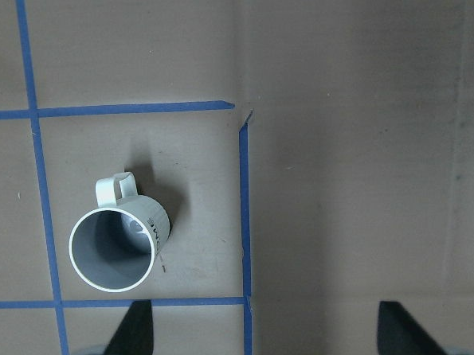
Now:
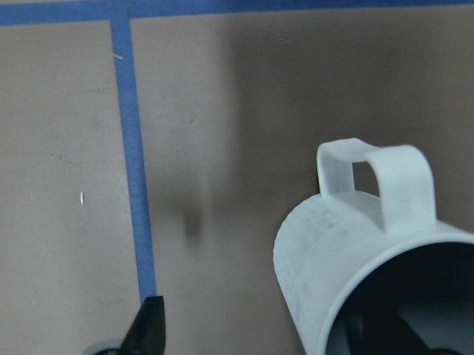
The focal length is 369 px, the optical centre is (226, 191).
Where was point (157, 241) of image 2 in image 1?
[53, 218]
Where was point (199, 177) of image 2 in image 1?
[72, 188]
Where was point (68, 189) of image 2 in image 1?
[12, 192]
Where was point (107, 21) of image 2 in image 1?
[28, 119]
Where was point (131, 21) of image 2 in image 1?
[39, 118]
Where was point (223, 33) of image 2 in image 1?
[80, 123]
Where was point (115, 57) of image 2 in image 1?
[32, 134]
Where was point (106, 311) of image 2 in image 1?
[30, 251]
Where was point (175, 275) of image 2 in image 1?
[63, 235]
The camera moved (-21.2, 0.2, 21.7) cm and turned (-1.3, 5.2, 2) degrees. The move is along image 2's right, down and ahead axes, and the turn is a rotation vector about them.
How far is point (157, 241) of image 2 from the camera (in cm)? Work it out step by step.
Match in image 1: (53, 218)
Lens distortion: small
Corrected for the turn = (53, 218) rotated by (1.3, -5.2, -2) degrees = (12, 218)
Disparity in x = 12 - 157 = -145 px
Pixels from centre = 12 - 226 = -214 px
Depth = (focal length * move right - pixels from centre * move ahead) / disparity = (369 * (-21.2) - (-214) * 21.7) / (-145) = (-7822.8 - (-4643.8)) / (-145) = -3179 / (-145) = 21.9 cm
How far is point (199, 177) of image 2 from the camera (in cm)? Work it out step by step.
Match in image 1: (72, 188)
Lens distortion: small
Corrected for the turn = (72, 188) rotated by (1.3, -5.2, -2) degrees = (31, 186)
Disparity in x = 31 - 199 = -168 px
Pixels from centre = 31 - 226 = -195 px
Depth = (focal length * move right - pixels from centre * move ahead) / disparity = (369 * (-21.2) - (-195) * 21.7) / (-168) = (-7822.8 - (-4231.5)) / (-168) = -3591.3 / (-168) = 21.4 cm
